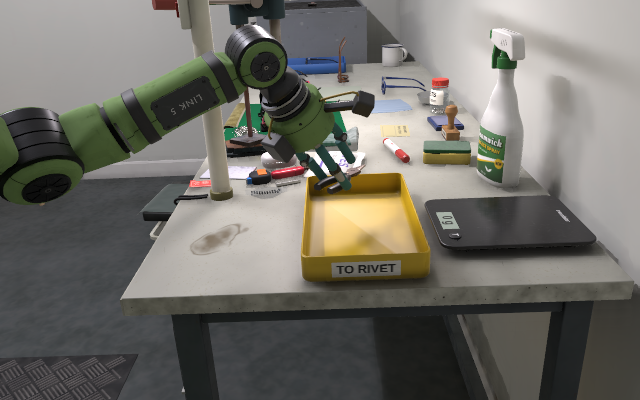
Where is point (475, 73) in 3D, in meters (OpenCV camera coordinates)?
(0.422, -0.344, 1.498)

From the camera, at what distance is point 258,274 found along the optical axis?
757 mm

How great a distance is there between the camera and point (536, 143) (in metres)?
1.073

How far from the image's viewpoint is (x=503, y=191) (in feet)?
3.234

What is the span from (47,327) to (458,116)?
5.149ft

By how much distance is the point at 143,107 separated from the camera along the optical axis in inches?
24.76

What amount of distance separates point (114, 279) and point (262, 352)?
2.677 ft

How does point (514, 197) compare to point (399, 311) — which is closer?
point (399, 311)

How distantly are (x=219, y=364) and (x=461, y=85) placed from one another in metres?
1.137

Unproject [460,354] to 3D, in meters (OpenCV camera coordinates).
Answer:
(0.365, 0.402, 1.434)

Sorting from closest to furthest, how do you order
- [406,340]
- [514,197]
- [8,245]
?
[514,197], [406,340], [8,245]

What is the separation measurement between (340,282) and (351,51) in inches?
70.16

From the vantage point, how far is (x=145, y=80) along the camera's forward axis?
123.16 inches

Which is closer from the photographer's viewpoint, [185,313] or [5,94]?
[185,313]

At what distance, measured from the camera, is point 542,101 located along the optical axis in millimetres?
1035

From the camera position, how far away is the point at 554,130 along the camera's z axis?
985mm

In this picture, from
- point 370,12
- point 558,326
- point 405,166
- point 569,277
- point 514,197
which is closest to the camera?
point 569,277

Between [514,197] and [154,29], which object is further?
[154,29]

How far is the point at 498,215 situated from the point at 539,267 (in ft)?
0.434

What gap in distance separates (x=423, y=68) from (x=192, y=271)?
5.248 ft

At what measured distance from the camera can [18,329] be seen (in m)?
1.948

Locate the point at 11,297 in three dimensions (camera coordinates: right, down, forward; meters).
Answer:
(-1.200, 0.379, 2.146)

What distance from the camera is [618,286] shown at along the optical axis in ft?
2.310
